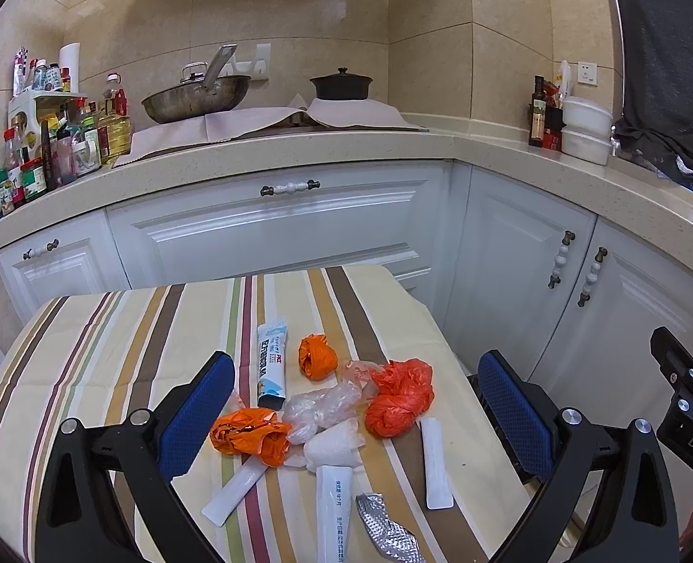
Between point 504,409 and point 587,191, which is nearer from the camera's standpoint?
point 504,409

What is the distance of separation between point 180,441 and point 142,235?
577 mm

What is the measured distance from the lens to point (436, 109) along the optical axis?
0.817m

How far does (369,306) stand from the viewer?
0.423m

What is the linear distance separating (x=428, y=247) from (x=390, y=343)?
497 millimetres

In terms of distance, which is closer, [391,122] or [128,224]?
[128,224]

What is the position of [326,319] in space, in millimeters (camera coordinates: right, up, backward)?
(-28, -52, -402)

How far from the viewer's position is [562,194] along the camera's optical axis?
0.400 m

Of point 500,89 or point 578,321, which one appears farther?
point 500,89

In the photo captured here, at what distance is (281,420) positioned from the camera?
25.5 cm

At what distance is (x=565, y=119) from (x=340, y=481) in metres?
1.036

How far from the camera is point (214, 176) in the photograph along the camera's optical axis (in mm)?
482

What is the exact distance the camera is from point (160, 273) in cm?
54.8

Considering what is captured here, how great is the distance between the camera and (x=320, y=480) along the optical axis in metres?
0.192

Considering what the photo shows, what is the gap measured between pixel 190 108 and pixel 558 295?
0.913 m

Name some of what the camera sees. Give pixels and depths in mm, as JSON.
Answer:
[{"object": "orange bag", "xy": [400, 399], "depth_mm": 244}, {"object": "small orange ball", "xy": [317, 356], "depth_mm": 293}, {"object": "striped tablecloth", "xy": [116, 346], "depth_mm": 334}, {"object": "orange wrapper", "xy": [251, 435], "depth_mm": 197}, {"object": "black pot", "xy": [341, 87], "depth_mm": 712}, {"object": "white tube", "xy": [271, 360], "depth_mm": 301}]

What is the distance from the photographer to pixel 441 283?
86.1 centimetres

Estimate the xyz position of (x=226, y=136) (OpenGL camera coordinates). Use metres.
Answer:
(-0.241, 0.284, -0.502)
